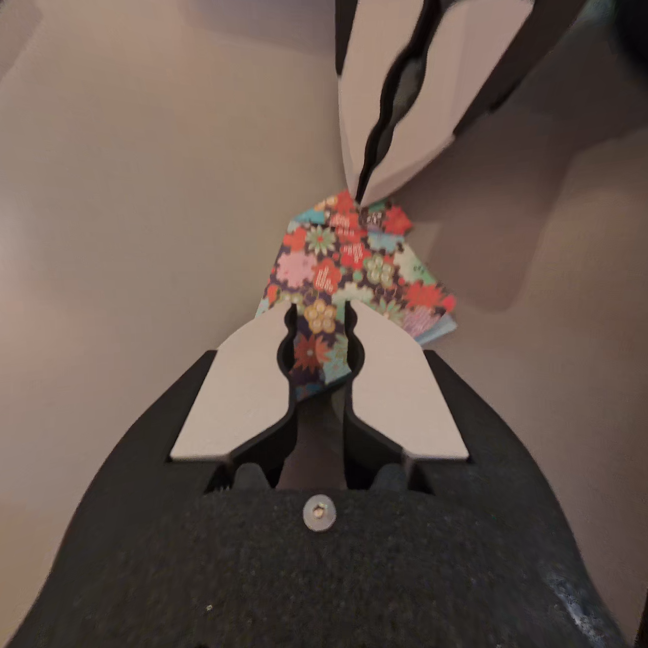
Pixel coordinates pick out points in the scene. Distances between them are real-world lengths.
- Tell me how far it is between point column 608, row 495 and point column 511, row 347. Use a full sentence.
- As the crow flies, point column 608, row 495 to point column 511, row 347 is 0.077 meters.
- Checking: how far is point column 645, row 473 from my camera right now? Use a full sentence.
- The camera sees point column 645, row 473 at a depth of 0.126 meters.
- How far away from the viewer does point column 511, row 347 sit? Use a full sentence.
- The distance between the lens and point column 511, row 347 is 0.143 meters.
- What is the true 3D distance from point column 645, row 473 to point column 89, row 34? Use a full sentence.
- The real-world distance between point column 645, row 473 and point column 89, row 34 is approximately 0.457 meters.
